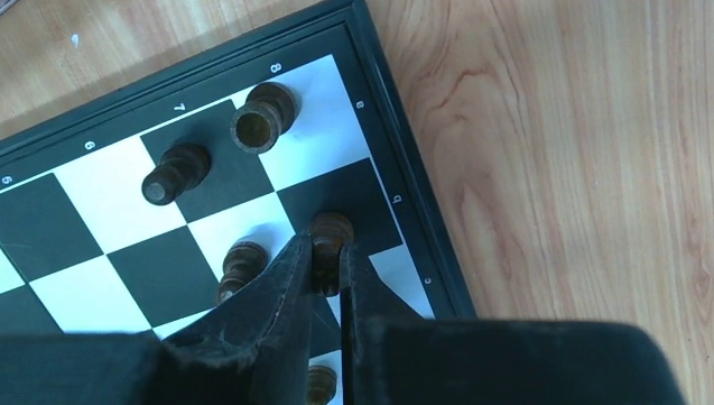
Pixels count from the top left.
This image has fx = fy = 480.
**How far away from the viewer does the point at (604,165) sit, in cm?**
The camera is 18.5cm from the point at (604,165).

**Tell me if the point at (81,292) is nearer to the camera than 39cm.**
Yes.

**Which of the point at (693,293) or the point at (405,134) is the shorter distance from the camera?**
It's the point at (405,134).

